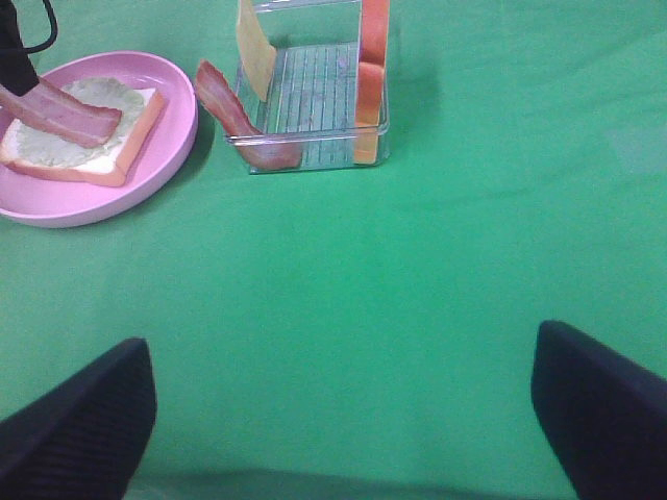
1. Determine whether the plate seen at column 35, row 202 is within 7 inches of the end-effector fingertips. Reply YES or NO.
NO
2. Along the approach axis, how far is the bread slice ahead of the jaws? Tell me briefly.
Roughly 13.5 inches ahead of the tips.
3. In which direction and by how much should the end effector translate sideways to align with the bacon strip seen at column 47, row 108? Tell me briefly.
8.9 inches left, more or less.
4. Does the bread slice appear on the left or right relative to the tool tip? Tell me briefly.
Going by the photo, left.
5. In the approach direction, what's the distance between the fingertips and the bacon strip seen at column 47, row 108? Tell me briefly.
About 13.3 inches, forward only.
